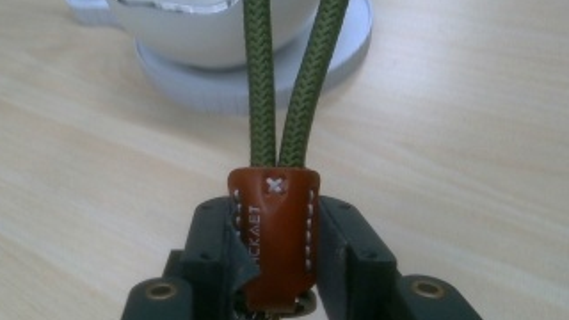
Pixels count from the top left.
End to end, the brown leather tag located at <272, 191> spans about 3 cm.
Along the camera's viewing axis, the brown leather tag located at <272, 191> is 8 cm out.
